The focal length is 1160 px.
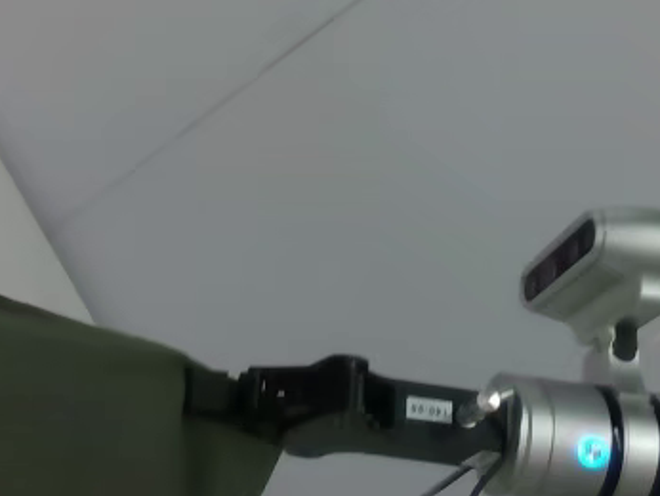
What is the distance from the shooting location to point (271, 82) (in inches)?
41.55

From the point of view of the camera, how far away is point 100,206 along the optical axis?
3.469 feet

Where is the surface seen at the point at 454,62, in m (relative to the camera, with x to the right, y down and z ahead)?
(0.108, -0.162, 1.019)

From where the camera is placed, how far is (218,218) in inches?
40.38

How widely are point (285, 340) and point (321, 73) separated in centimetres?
24.8

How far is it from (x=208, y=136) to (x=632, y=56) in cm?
36.9

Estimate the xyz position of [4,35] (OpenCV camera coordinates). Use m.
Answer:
(-0.323, -0.212, 1.137)

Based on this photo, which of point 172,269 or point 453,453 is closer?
point 453,453

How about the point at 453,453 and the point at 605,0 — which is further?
the point at 605,0

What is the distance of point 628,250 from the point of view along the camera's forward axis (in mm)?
581

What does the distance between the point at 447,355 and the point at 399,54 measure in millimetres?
277

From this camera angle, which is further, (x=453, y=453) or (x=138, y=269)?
(x=138, y=269)

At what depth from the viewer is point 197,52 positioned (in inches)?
42.67

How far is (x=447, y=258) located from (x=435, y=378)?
100 millimetres

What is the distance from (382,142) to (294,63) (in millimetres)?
117

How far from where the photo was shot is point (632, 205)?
37.12 inches

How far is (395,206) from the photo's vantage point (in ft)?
3.25

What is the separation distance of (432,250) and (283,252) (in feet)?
0.42

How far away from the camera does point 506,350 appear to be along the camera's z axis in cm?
93.0

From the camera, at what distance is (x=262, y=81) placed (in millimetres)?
1058

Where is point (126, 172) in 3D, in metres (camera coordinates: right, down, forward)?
(-0.188, -0.070, 1.063)
